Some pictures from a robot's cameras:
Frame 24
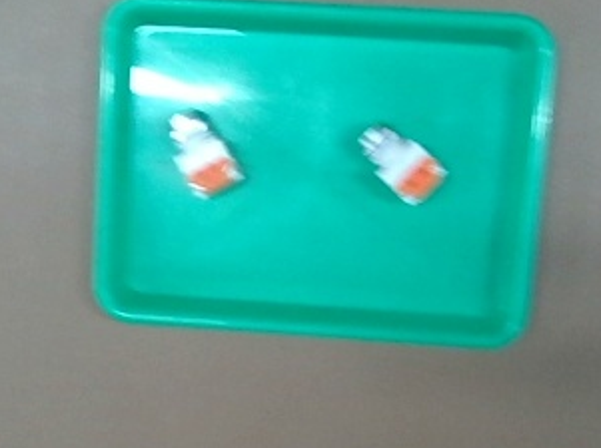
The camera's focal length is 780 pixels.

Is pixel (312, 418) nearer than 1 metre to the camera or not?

Yes

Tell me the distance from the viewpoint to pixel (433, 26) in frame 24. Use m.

0.588 metres

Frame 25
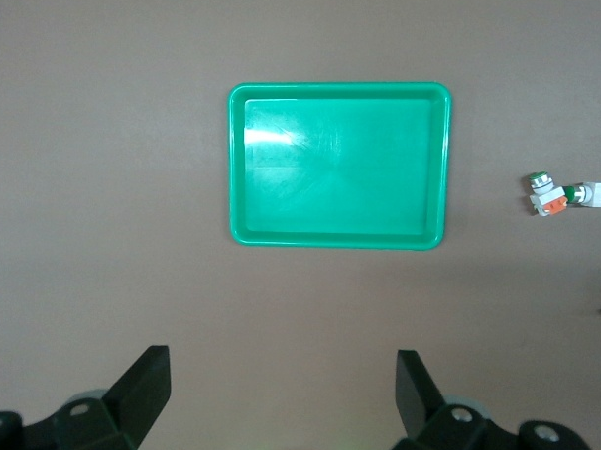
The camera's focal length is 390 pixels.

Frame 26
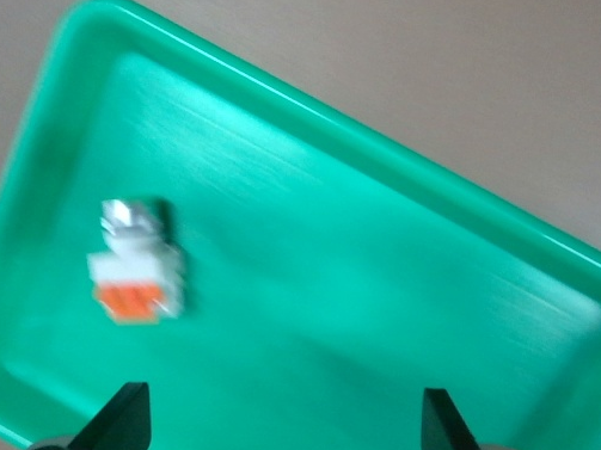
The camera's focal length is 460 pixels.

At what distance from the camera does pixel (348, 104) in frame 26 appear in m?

0.237 metres

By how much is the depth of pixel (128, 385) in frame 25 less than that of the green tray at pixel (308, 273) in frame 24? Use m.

0.504 metres

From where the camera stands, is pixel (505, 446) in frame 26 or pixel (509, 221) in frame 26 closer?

Pixel (509, 221) in frame 26

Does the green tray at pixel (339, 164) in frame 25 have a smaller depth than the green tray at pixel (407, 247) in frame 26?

No

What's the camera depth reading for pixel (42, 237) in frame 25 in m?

0.677 metres

